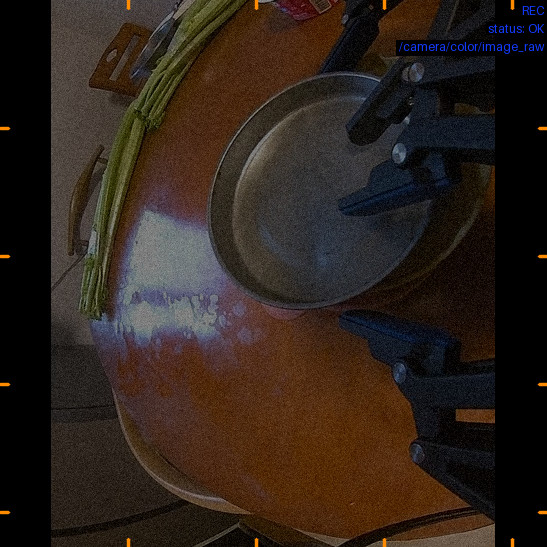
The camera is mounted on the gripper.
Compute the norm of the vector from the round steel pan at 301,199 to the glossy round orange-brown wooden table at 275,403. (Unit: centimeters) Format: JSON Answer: {"estimate_cm": 14.5}
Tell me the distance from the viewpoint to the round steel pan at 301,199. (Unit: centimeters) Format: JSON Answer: {"estimate_cm": 15.3}
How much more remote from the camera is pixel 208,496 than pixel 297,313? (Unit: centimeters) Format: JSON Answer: {"estimate_cm": 9.1}
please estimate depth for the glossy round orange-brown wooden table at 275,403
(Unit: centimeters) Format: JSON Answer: {"estimate_cm": 19.3}
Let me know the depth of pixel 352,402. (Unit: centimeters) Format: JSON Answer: {"estimate_cm": 15.8}
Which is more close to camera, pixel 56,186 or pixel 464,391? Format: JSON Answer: {"estimate": "pixel 464,391"}
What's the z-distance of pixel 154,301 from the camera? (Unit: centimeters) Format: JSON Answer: {"estimate_cm": 31.5}
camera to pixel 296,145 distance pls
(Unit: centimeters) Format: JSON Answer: {"estimate_cm": 15.7}
